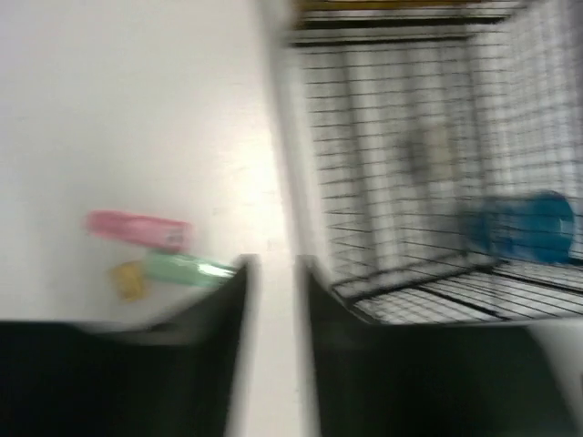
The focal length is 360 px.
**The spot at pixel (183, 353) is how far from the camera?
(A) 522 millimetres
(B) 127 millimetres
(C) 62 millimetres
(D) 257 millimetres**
C

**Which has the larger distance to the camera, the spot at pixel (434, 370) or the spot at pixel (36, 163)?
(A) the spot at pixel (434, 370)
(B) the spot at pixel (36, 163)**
B

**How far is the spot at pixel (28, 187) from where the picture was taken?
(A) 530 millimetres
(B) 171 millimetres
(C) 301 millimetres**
C

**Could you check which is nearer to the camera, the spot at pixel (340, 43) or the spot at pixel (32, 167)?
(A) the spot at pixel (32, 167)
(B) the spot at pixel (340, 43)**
A

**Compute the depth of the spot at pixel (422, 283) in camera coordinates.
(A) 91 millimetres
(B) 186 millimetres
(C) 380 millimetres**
C

